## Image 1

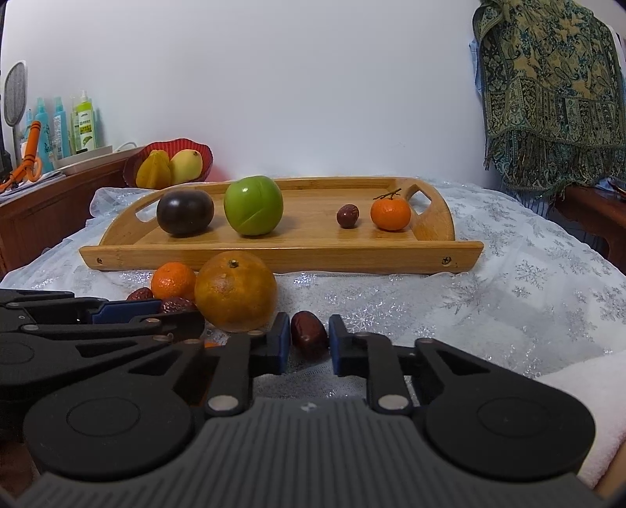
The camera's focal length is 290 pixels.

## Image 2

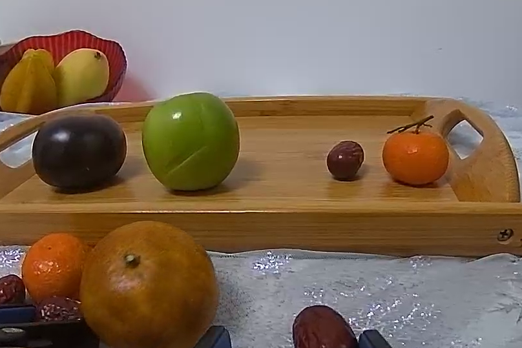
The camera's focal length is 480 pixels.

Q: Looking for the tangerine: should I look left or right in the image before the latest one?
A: Left
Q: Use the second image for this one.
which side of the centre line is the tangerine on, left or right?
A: Right
